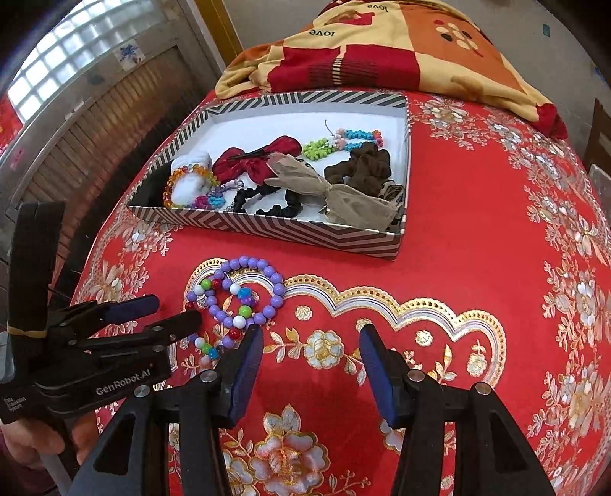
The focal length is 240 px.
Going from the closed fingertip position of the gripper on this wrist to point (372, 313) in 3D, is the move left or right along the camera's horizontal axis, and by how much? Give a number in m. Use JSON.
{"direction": "right", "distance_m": 0.045}

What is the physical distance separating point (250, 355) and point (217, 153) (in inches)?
11.69

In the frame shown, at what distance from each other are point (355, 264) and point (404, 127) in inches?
7.92

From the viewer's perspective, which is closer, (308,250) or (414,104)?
(308,250)

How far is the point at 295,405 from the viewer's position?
144 mm

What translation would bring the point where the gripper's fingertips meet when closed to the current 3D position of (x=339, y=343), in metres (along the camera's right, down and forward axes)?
(0.021, 0.014, 0.028)

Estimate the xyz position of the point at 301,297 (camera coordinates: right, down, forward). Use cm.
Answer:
(-0.4, 2.0, 17.7)

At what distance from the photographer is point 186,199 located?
0.214 metres

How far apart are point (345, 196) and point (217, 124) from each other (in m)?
0.323

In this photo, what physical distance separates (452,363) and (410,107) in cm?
33.5

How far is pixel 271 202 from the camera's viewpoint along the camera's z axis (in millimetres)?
221

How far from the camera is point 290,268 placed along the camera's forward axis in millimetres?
189

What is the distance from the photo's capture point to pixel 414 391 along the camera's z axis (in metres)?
0.068

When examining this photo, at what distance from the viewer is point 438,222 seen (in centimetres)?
17.9

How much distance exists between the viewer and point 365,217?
0.526 ft

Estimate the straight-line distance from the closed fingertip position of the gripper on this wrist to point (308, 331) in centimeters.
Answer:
3.7

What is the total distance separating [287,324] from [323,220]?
0.091m

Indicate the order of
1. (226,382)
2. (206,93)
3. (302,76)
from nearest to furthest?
(226,382), (302,76), (206,93)

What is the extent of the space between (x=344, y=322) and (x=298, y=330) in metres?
0.033

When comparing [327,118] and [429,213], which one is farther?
[327,118]

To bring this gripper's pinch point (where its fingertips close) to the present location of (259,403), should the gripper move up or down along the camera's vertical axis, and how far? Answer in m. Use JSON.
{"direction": "down", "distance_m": 0.060}

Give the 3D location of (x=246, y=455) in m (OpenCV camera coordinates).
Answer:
(-0.046, 0.139, 0.132)

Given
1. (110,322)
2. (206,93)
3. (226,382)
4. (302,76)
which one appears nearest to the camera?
(226,382)

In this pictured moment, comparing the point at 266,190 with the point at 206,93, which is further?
the point at 206,93

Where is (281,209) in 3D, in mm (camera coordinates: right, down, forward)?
(-23, -53, 199)

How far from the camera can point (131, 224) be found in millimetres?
278

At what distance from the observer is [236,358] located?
90 mm
